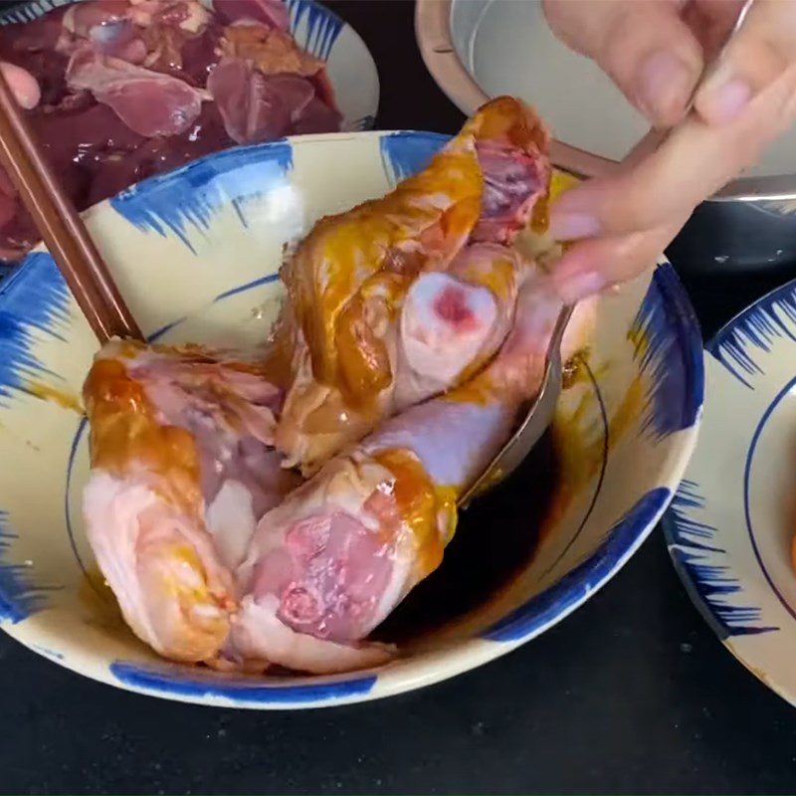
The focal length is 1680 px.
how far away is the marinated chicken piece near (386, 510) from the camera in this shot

411mm

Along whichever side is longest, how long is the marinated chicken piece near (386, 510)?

121mm

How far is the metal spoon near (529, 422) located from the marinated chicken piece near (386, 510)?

65mm

